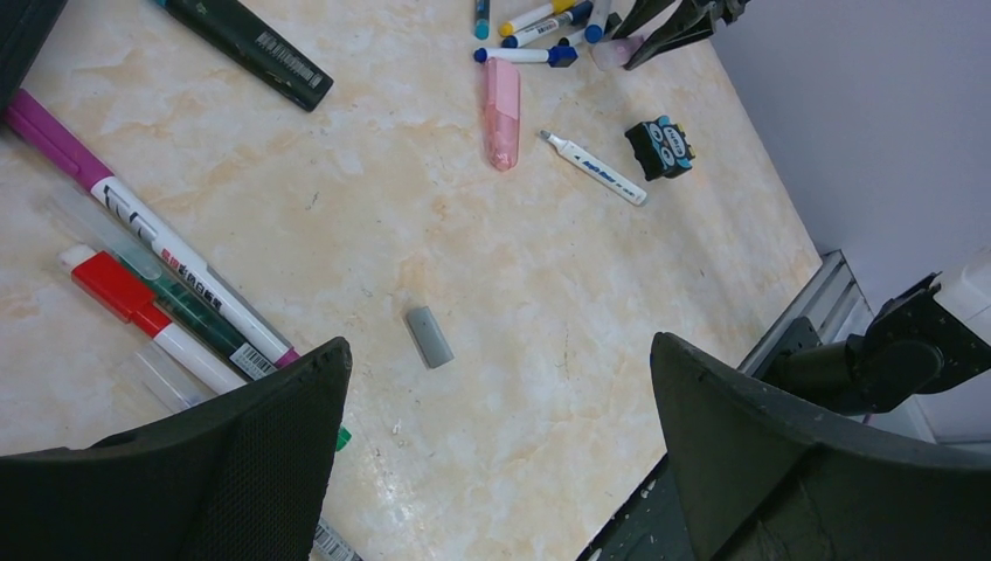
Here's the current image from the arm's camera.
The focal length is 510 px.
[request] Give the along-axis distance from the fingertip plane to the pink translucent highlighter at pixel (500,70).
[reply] 24.9 centimeters
